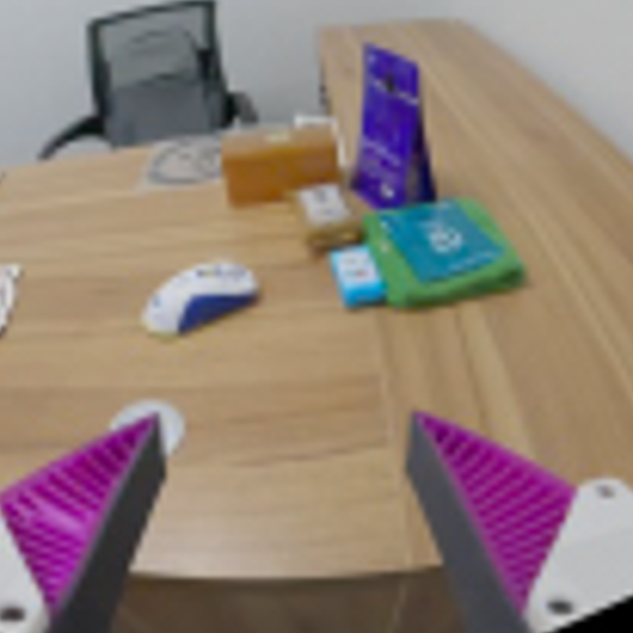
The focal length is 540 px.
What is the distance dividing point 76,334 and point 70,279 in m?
0.110

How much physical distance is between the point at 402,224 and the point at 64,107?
181.2cm

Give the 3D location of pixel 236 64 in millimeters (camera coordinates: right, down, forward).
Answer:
(-284, -907, 1784)

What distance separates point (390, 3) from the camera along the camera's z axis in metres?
1.656

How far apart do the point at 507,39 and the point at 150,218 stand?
1040 millimetres

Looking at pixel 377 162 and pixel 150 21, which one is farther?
pixel 150 21

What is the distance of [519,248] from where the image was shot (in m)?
0.585

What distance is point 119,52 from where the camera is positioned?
1341 millimetres

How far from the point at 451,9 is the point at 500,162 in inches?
46.00

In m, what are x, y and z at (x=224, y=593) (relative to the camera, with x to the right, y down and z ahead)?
(-0.062, 0.210, 0.358)

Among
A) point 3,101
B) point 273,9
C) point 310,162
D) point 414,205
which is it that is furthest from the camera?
point 3,101

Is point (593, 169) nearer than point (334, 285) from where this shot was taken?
No

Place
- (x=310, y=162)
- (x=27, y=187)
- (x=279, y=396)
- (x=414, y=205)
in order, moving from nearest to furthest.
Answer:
(x=279, y=396)
(x=414, y=205)
(x=310, y=162)
(x=27, y=187)

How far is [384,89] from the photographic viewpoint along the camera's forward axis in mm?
590

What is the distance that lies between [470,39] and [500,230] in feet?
3.025

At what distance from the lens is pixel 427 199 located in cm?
63.3

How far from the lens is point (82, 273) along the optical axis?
2.038 ft

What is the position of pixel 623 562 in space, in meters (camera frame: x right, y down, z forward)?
(0.056, 0.048, 0.077)

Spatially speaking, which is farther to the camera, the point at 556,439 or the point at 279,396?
the point at 279,396

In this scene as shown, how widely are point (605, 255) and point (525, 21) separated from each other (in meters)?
0.794

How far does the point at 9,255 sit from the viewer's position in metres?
0.670

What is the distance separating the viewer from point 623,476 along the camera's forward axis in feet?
1.174

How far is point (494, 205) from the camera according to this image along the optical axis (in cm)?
65.4
